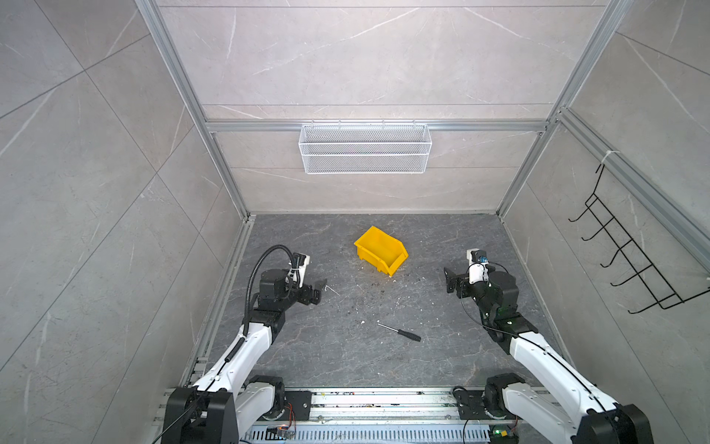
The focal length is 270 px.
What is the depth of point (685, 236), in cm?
54.5
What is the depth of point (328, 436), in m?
0.708
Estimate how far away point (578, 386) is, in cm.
45.7
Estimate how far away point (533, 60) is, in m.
0.808
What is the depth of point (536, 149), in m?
1.005
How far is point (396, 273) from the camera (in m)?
1.025
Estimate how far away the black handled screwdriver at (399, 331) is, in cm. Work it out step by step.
Actual span ≈ 14.7 cm
Edges: (377, 323), (421, 339)
Apparent span = √((421 − 377)² + (339 − 323)²) = 47 px
Depth = focal length × actual span ÷ apparent span = 270 × 14.7 ÷ 47 = 84.4 cm
